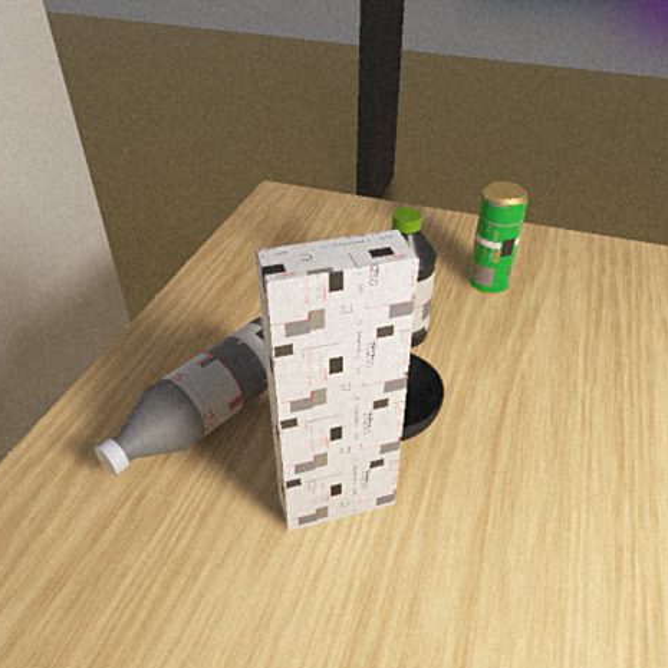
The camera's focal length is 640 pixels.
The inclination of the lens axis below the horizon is 40 deg.
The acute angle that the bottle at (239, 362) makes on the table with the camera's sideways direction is 49 deg.
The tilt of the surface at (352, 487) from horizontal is 90 deg.
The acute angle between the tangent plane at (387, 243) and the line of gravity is 90 deg.
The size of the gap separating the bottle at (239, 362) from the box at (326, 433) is 3.5 in.
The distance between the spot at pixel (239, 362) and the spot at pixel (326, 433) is 6.7 in.
